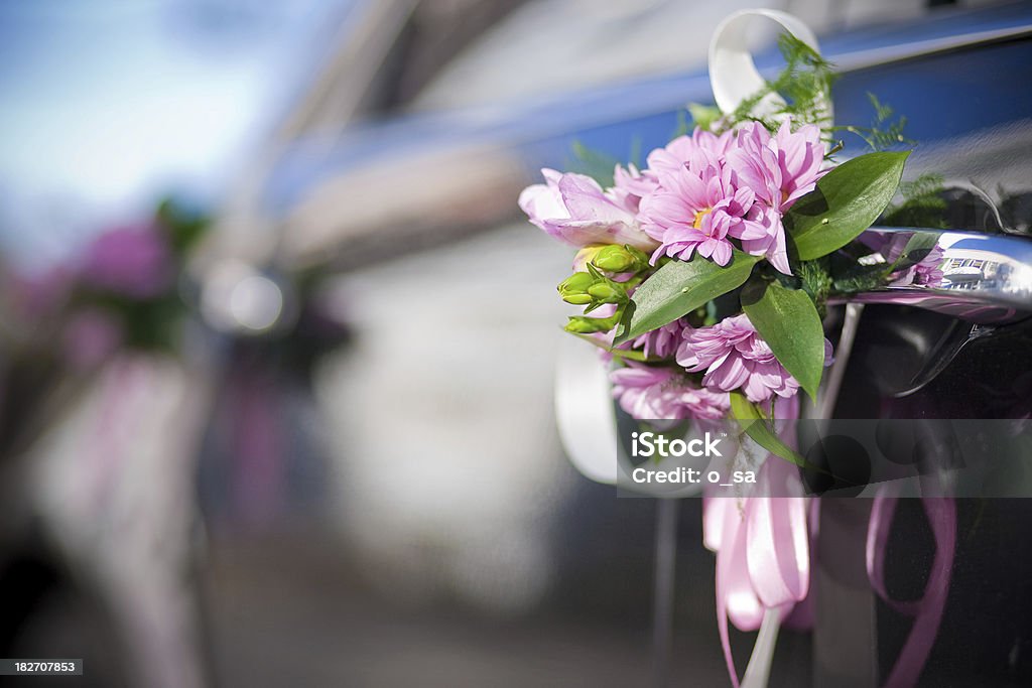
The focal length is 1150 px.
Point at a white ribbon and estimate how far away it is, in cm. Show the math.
Pixel: (742, 65)
Endpoints: (725, 114), (775, 9)
Size in pixels = √((775 − 725)² + (114 − 9)²) = 116 px
Real size ≈ 5.1 cm
Distance = focal length × real size ÷ size in pixels = 1150 × 5.1 ÷ 116 = 50.6 cm
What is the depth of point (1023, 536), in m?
0.507
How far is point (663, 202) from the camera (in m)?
0.447
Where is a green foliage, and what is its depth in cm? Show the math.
Pixel: (681, 291)
Endpoints: (614, 340), (759, 256)
Size in pixels = √((759 − 614)² + (340 − 256)²) = 168 px
Real size ≈ 6.4 cm
Distance = focal length × real size ÷ size in pixels = 1150 × 6.4 ÷ 168 = 43.8 cm
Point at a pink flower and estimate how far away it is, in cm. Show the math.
Pixel: (737, 360)
Endpoints: (682, 341), (798, 382)
Size in pixels = √((798 − 682)² + (382 − 341)²) = 123 px
Real size ≈ 4.8 cm
Distance = focal length × real size ÷ size in pixels = 1150 × 4.8 ÷ 123 = 44.9 cm
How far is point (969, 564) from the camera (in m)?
0.510
